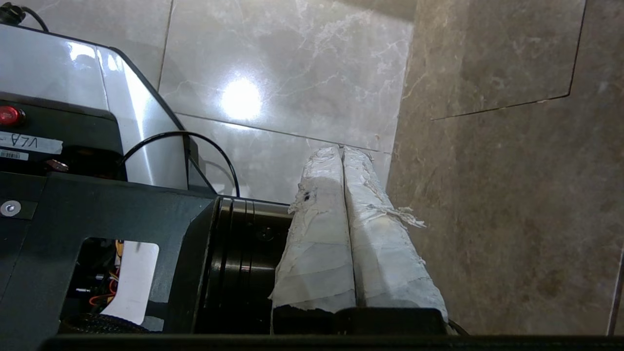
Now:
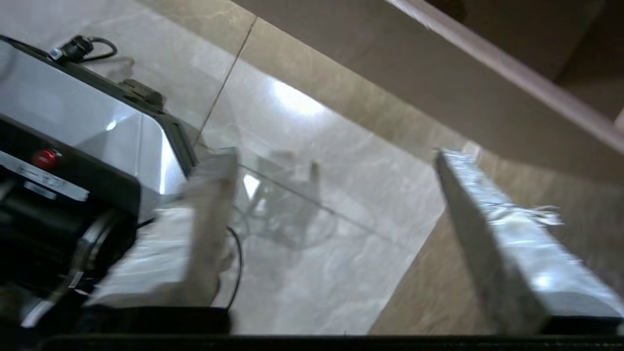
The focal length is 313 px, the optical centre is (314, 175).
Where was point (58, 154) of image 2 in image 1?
[20, 108]
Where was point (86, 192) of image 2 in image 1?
[60, 143]
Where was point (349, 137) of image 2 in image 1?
[295, 64]
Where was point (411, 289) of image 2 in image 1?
[398, 186]
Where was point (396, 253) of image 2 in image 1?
[374, 158]
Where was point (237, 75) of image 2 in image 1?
[174, 35]
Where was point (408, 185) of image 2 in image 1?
[361, 92]
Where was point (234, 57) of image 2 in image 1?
[167, 19]
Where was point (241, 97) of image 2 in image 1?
[185, 54]
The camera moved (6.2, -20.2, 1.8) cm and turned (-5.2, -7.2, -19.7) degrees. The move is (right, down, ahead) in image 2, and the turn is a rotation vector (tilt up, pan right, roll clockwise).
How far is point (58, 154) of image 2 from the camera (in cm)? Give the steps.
In image 1: (20, 108)
Lens distortion: small
With the camera's turn undone = (20, 108) rotated by (5.2, 7.2, 19.7) degrees = (118, 2)
Parallax in y = 2 - 154 = -152 px
Pixels from centre = 2 - 175 = -173 px
Depth = (focal length × move down - pixels from centre × move ahead) / parallax = (313 × (-20.2) - (-173) × 1.8) / (-152) = (-6322.6 - (-311.4)) / (-152) = -6011.2 / (-152) = 39.5 cm
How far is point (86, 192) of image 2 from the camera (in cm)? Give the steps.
In image 1: (60, 143)
Lens distortion: small
With the camera's turn undone = (60, 143) rotated by (5.2, 7.2, 19.7) degrees = (142, 46)
Parallax in y = 46 - 192 = -146 px
Pixels from centre = 46 - 175 = -129 px
Depth = (focal length × move down - pixels from centre × move ahead) / parallax = (313 × (-20.2) - (-129) × 1.8) / (-146) = (-6322.6 - (-232.2)) / (-146) = -6090.4 / (-146) = 41.7 cm
